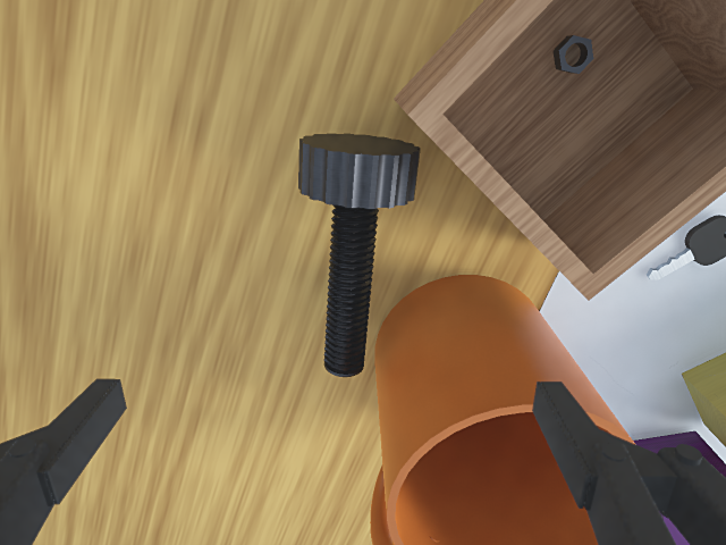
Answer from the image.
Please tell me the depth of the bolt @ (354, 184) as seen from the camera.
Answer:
about 17.8 centimetres
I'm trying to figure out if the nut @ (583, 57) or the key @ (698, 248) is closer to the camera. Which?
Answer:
the nut
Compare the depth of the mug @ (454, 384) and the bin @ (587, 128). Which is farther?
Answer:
the bin
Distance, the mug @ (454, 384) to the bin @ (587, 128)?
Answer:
about 12.8 centimetres
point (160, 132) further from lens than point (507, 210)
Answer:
yes
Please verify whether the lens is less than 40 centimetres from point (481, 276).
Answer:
yes
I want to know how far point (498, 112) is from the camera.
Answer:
about 21.1 centimetres
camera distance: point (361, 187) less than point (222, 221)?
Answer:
yes
